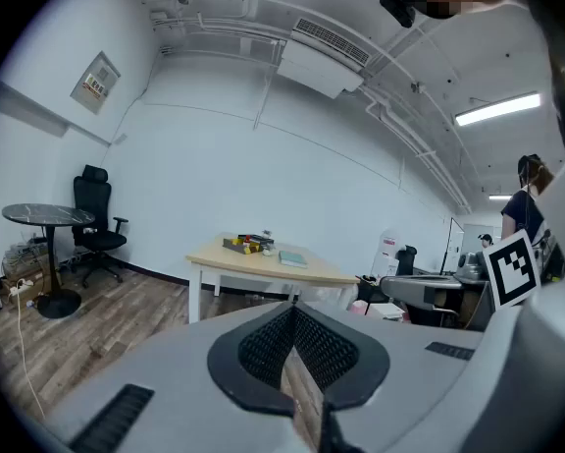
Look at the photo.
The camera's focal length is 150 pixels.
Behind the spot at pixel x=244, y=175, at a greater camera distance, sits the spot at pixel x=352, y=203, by 0.35 meters.
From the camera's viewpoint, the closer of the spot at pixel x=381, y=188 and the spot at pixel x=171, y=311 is the spot at pixel x=171, y=311.
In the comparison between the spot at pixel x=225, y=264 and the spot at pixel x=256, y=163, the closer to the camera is the spot at pixel x=225, y=264.
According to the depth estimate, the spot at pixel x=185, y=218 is 1.56 meters from the camera.
